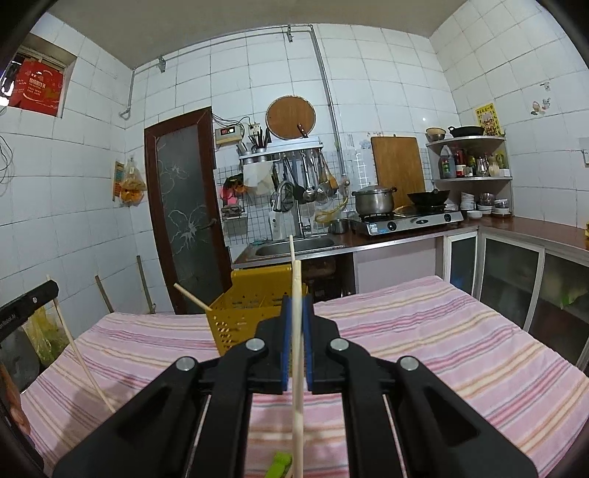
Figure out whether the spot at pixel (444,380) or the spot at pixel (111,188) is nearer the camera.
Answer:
Should be the spot at pixel (444,380).
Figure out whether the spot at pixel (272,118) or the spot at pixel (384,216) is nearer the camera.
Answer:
Should be the spot at pixel (384,216).
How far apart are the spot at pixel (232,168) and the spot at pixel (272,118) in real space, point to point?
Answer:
About 48 cm, straight-line.
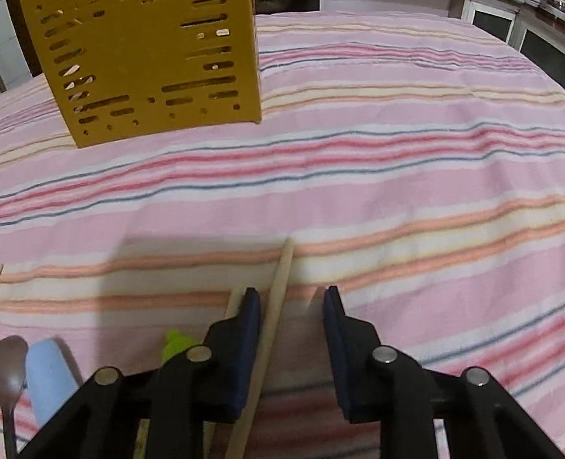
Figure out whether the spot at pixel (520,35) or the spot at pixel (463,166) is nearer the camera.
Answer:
Should be the spot at pixel (463,166).
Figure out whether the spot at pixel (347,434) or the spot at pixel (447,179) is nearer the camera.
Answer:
Should be the spot at pixel (347,434).
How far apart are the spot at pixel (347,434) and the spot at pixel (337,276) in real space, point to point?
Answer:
About 7 cm, straight-line.
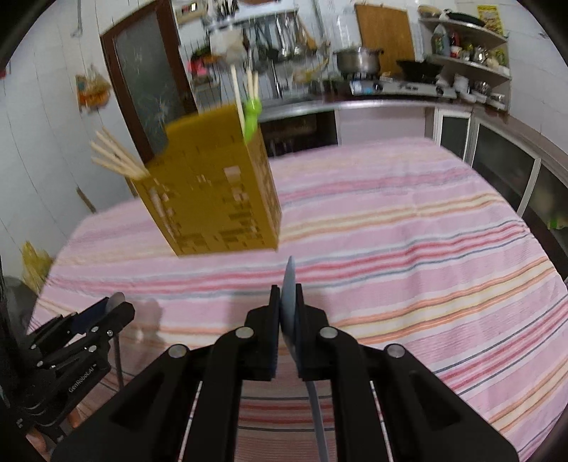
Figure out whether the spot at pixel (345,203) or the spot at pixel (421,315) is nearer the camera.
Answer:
Should be the spot at pixel (421,315).
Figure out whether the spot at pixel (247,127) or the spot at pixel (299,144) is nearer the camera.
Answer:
Should be the spot at pixel (247,127).
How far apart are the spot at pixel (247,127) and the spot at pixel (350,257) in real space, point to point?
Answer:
About 18 cm, straight-line.
